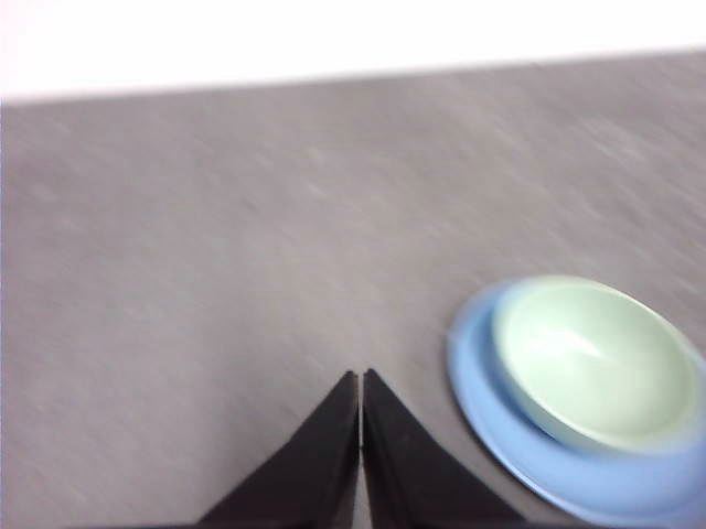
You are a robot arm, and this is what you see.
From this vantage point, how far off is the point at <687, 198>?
60.0 cm
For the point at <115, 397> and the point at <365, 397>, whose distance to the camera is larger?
The point at <115, 397>
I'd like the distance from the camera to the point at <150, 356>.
40.2 cm
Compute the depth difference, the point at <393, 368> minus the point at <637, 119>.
-32.5 cm
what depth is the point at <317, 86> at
75.1 cm
